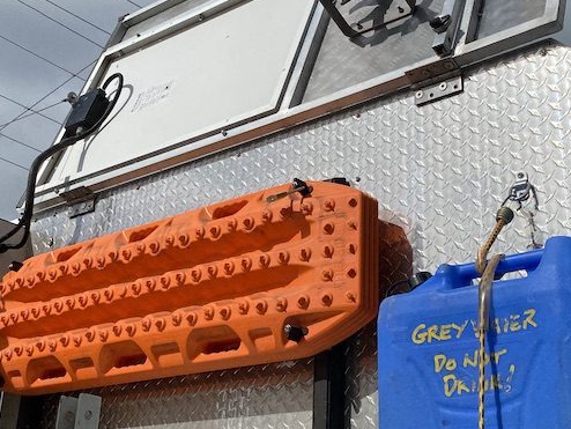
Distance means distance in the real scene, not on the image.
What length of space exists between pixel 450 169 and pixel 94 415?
1333mm

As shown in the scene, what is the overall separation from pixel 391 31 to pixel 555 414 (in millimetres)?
1686

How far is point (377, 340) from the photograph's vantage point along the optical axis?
8.43 feet

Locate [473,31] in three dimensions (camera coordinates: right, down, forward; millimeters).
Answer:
(630, -613, 2823)

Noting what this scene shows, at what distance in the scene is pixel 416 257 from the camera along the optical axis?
106 inches

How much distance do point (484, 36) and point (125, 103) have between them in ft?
6.78

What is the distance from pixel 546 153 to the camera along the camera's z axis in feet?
8.26

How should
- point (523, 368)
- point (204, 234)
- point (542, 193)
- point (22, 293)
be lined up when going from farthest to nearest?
point (22, 293) → point (204, 234) → point (542, 193) → point (523, 368)

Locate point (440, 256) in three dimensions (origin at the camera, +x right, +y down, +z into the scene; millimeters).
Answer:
(483, 128, 2627)

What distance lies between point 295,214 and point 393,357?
0.64 m

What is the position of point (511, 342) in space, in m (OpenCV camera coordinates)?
(0.56, 0.32, 2.10)

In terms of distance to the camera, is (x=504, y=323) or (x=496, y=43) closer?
(x=504, y=323)

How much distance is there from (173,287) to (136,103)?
1468 mm

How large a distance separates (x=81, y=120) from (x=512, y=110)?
2332mm

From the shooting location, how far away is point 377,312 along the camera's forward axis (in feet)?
8.47

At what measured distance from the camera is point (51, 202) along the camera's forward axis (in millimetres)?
4029

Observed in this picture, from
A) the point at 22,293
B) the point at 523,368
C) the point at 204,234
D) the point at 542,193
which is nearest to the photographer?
the point at 523,368

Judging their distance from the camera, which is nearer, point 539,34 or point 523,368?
point 523,368

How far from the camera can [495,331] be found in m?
2.13

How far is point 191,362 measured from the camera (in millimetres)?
2906

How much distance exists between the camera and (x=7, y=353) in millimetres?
3459

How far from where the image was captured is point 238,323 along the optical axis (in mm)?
2734

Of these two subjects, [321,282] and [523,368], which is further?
[321,282]
